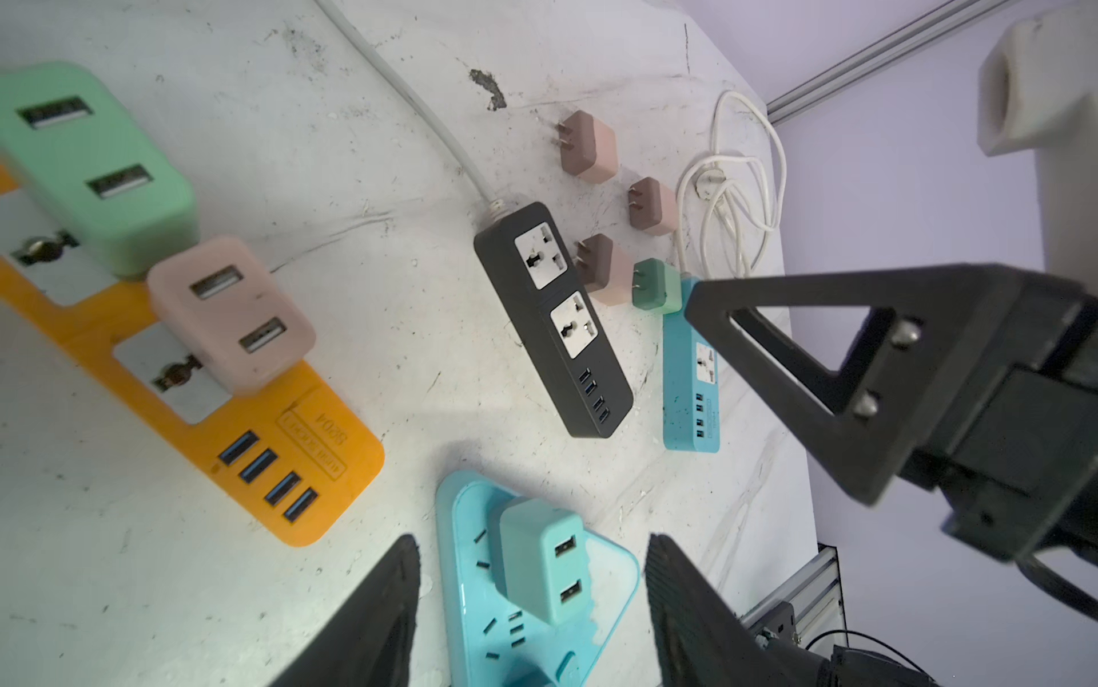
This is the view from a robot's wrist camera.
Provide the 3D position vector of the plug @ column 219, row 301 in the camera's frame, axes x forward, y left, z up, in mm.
(111, 93, 10)

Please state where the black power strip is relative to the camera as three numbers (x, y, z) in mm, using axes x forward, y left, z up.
(246, 13, 54)

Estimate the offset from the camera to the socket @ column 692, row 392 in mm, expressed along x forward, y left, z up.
(354, -139, -46)

